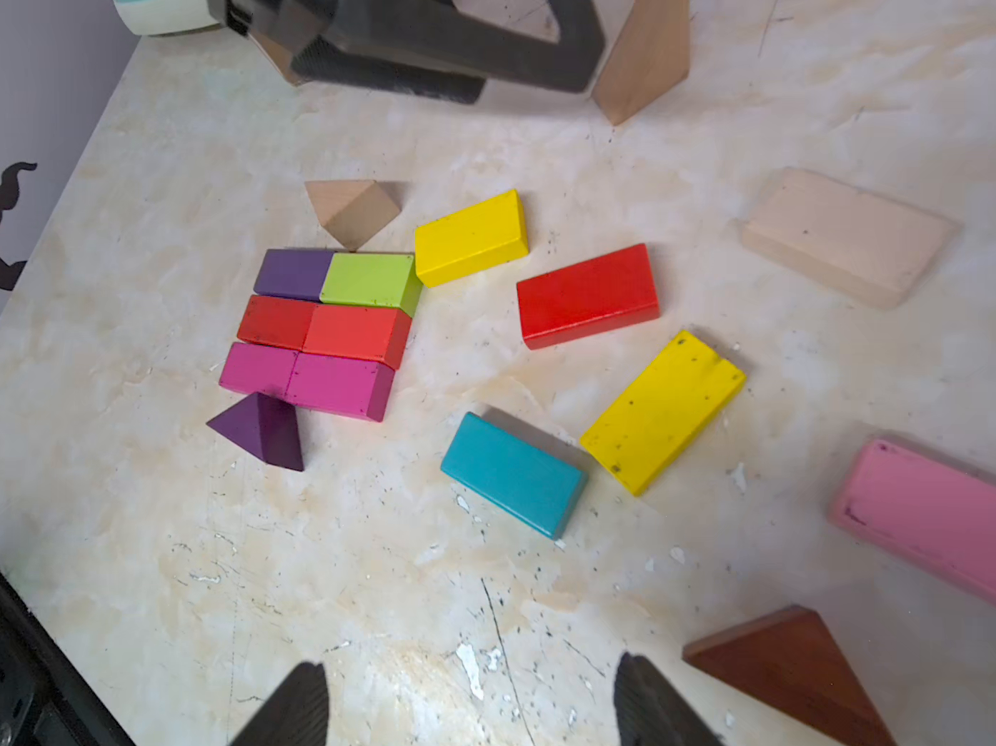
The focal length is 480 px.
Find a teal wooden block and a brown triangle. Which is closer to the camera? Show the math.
Teal wooden block: pixel (530, 483), depth ≈ 20.6 cm
Brown triangle: pixel (778, 655), depth ≈ 14.8 cm
Compare the depths: 14.8 < 20.6
Answer: brown triangle
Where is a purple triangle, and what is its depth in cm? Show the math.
Location: (259, 423)
Opposite edges: (250, 453), (282, 401)
Apparent span = sqrt((282 - 250)^2 + (453 - 401)^2) = 61 px
Real span ≈ 3.4 cm
Depth = focal length * real span / apparent span = 480 * 3.4 / 61 = 26.8 cm
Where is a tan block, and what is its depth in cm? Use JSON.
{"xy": [854, 239], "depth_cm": 18.4}
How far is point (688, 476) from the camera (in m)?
0.20
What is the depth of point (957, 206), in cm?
18.5
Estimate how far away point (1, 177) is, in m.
0.53
